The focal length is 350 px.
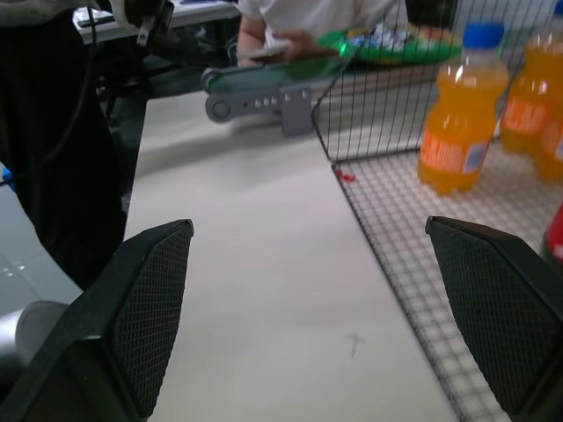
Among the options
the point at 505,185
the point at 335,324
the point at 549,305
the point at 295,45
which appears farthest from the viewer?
the point at 295,45

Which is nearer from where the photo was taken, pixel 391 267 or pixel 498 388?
pixel 498 388

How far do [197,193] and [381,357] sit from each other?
0.260 m

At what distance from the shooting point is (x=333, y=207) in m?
0.362

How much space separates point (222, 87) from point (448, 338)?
1.239 feet

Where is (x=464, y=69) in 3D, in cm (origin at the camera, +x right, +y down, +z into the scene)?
(15.7, -11.8, 29.1)

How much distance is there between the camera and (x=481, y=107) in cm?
30.0

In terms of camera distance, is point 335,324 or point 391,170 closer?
point 335,324

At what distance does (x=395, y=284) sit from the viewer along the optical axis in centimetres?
28.4

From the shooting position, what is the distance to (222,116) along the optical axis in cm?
44.0

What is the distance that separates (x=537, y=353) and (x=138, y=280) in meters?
0.074

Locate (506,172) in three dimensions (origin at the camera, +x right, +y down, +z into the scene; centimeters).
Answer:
(25.0, -4.0, 38.0)

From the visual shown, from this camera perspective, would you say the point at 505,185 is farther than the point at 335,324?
Yes

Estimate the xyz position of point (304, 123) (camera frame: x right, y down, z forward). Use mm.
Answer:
(35, -117, 472)

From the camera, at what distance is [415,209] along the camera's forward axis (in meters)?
0.352

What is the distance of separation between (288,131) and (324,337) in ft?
0.977

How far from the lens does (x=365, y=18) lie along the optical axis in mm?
777

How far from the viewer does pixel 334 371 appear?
0.765 ft

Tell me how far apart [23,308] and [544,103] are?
0.561 meters

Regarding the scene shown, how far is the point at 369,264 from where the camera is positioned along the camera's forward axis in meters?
0.301

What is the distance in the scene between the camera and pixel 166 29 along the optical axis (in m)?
0.432

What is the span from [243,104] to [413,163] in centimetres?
22.1

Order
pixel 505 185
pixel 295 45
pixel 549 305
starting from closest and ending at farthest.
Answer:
pixel 549 305
pixel 505 185
pixel 295 45
